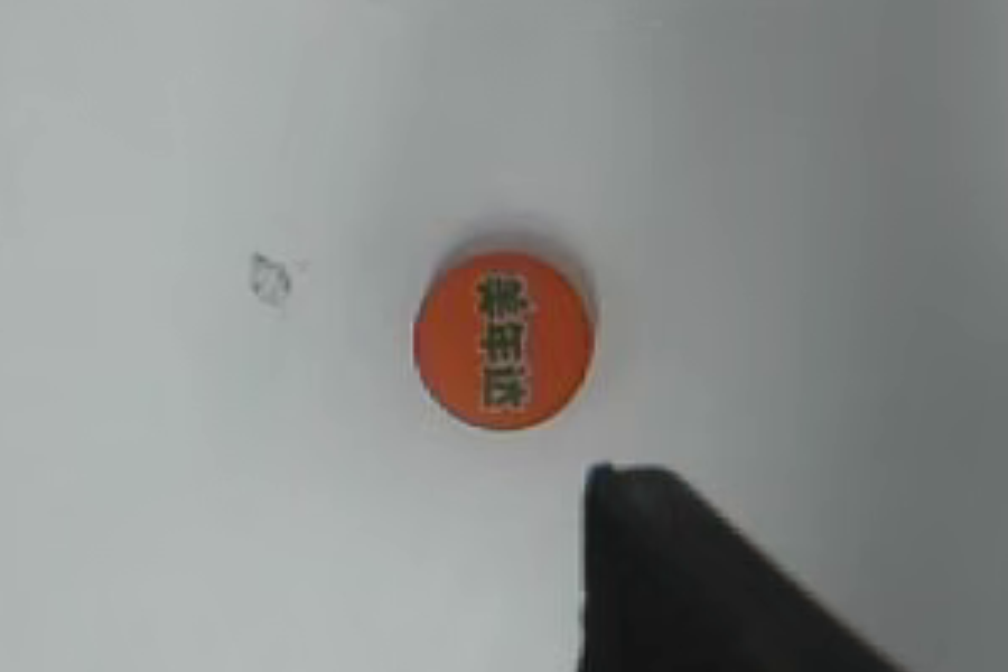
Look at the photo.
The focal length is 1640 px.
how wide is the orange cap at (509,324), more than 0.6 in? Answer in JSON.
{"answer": true}

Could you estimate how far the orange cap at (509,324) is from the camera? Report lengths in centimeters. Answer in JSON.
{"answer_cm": 25.9}

